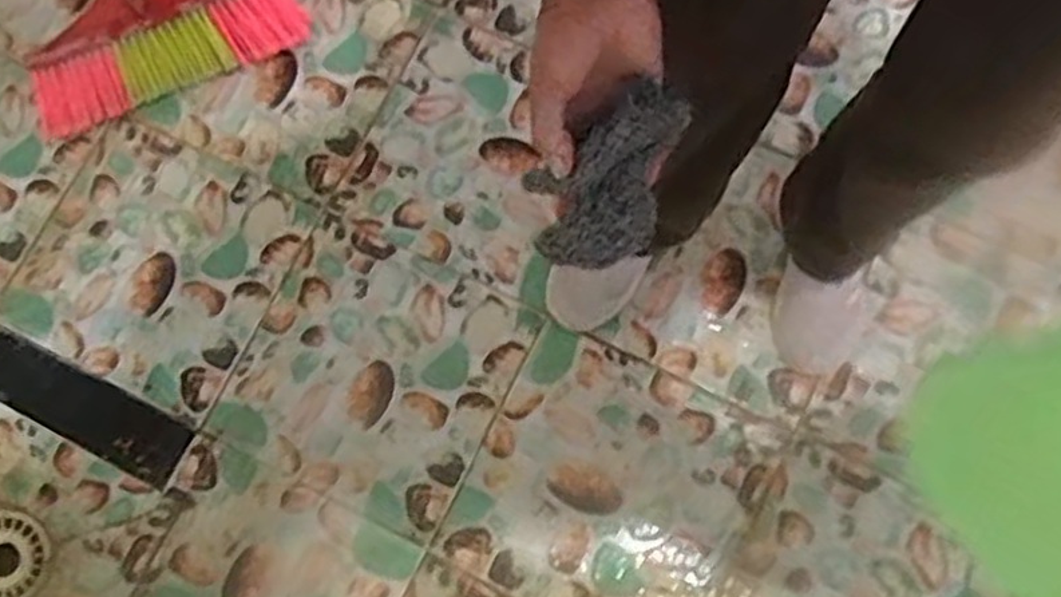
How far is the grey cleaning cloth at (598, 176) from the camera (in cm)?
54.2
